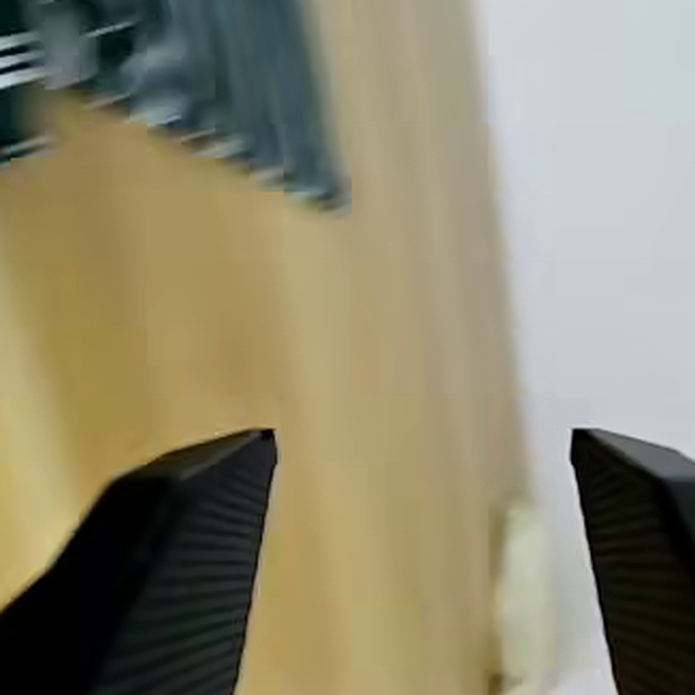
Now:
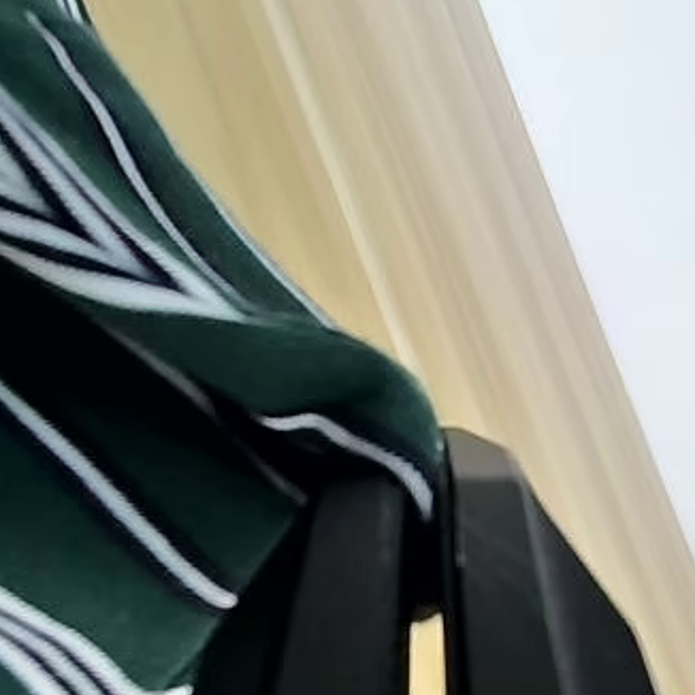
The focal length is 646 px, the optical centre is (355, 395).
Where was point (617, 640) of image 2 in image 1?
on the gripper
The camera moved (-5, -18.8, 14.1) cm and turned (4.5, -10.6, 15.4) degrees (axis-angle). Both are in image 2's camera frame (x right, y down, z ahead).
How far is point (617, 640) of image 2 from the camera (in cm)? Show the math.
In image 1: it moves with the camera, so can't triangulate
Depth ~ 6.2 cm
